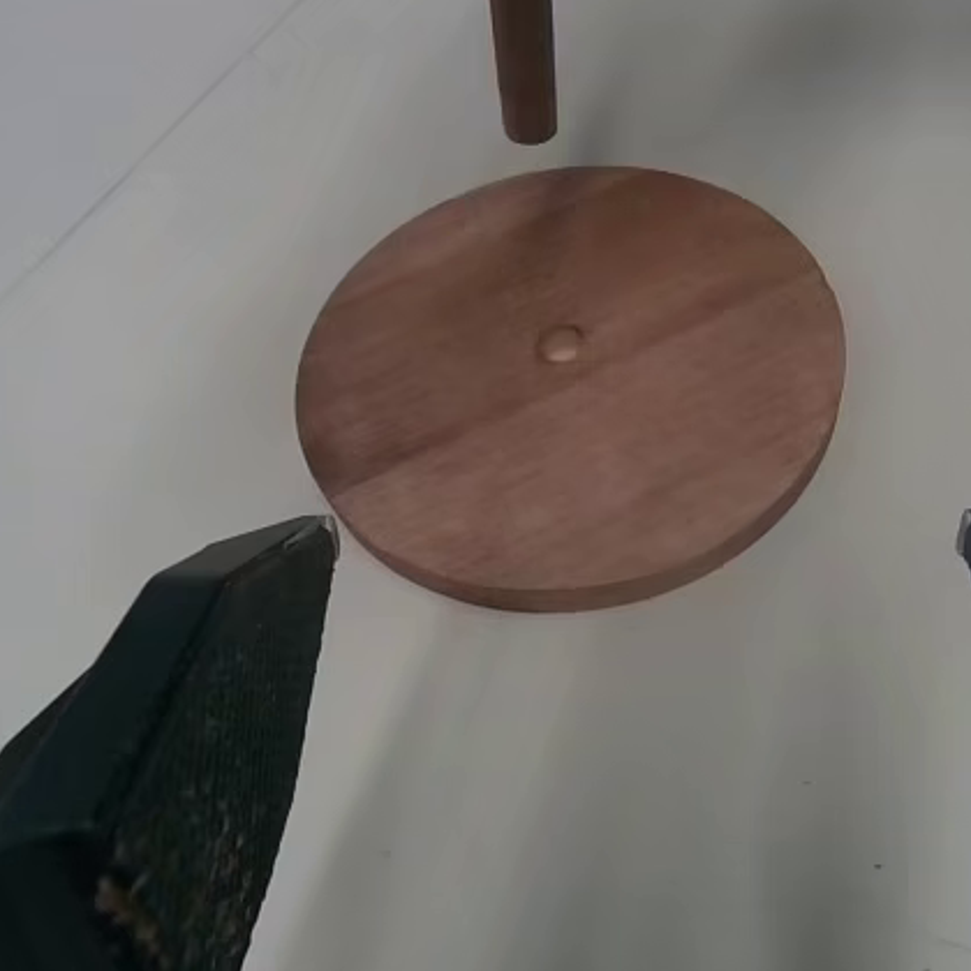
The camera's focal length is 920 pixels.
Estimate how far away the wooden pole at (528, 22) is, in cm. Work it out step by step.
Real size ≈ 1.3 cm
Edges: (494, 24), (552, 21)
Size in pixels = √((552 - 494)² + (24 - 21)²) = 58 px
Depth = focal length × real size / size in pixels = 920 × 1.3 / 58 = 20.6 cm
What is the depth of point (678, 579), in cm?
20.2
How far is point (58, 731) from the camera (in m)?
0.062
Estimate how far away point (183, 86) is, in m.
0.350
